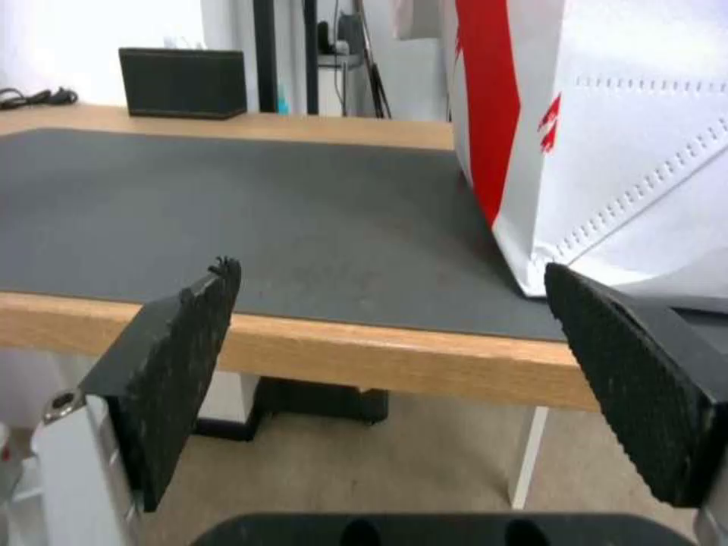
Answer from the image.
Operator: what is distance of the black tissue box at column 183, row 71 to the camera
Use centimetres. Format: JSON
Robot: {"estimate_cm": 71.0}
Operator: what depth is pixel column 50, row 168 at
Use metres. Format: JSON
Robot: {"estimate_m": 0.445}
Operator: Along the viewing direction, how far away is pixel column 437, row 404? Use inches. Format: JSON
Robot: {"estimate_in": 51.0}
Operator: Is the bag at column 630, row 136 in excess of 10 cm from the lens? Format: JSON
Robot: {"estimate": true}
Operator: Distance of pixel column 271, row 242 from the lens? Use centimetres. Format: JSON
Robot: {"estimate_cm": 30.8}
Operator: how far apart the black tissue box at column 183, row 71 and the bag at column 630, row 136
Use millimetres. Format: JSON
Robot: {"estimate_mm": 746}
